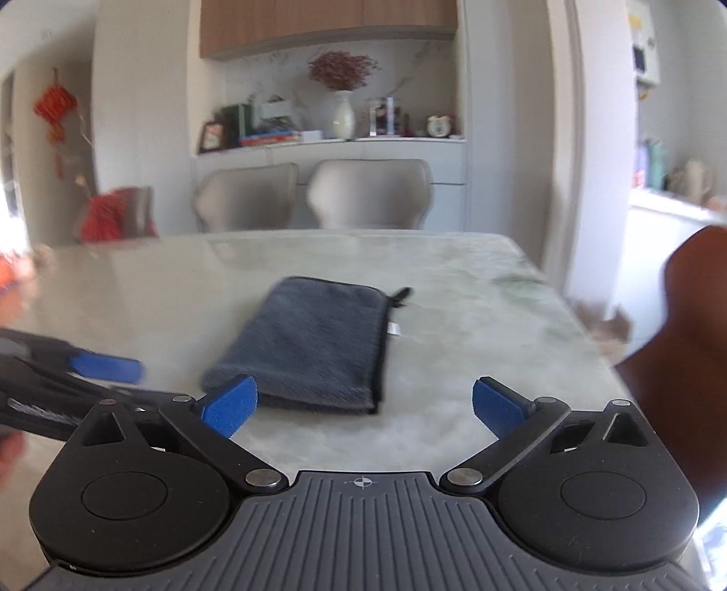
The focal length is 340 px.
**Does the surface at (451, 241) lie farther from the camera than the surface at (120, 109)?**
No.

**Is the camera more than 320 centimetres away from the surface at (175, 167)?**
No.

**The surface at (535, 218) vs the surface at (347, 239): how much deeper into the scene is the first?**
Approximately 69.7 centimetres.

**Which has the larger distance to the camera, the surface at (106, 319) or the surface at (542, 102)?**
The surface at (542, 102).

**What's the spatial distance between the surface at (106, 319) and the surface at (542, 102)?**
Approximately 159.2 centimetres.

